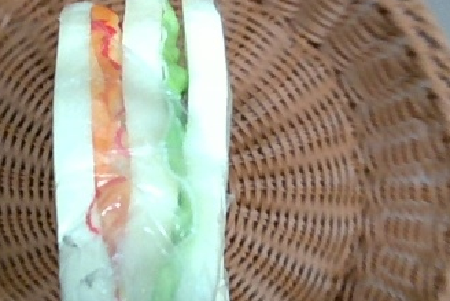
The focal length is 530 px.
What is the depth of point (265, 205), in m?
0.27
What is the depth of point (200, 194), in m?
0.13
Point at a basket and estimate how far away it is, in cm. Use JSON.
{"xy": [357, 217], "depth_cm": 27.1}
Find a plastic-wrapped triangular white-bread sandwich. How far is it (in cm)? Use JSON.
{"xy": [143, 88], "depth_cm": 13.8}
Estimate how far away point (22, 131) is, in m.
0.26
